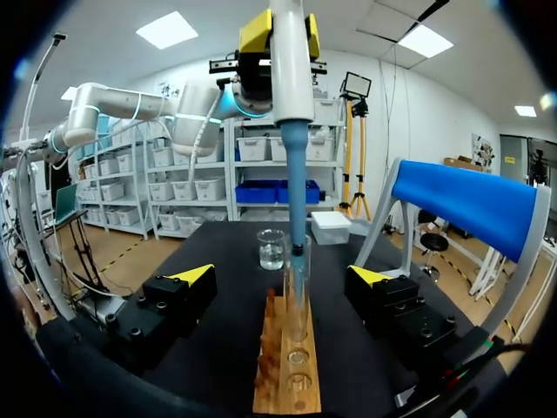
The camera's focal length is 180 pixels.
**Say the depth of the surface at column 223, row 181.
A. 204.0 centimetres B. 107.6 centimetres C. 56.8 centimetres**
A

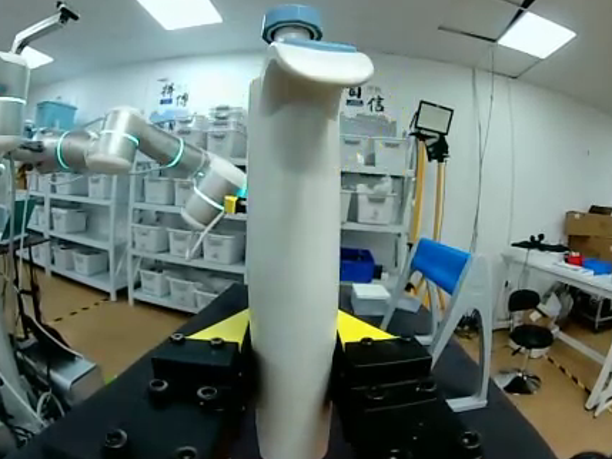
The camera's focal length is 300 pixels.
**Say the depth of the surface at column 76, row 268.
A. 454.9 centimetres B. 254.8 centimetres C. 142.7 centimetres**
B

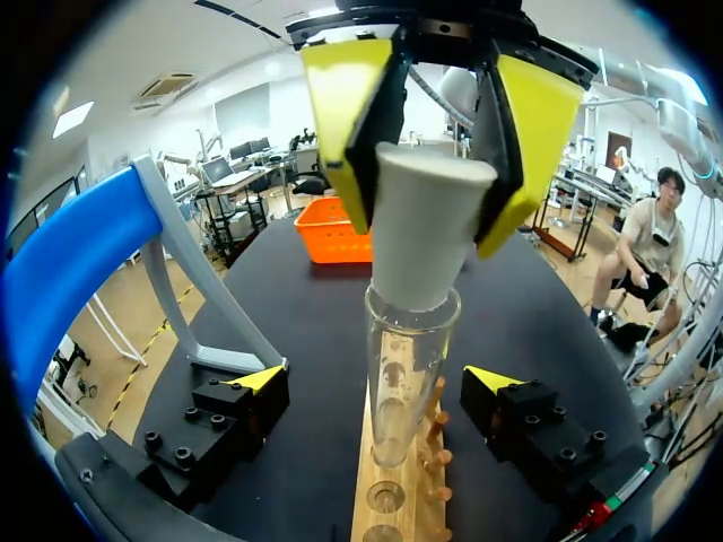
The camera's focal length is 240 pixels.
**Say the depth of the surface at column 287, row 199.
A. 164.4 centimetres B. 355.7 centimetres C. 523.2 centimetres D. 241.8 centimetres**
D

